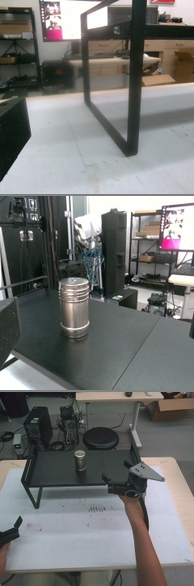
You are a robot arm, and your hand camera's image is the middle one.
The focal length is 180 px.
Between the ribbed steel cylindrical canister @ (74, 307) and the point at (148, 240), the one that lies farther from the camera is the point at (148, 240).
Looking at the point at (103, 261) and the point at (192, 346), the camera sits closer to the point at (192, 346).
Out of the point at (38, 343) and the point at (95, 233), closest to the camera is the point at (38, 343).
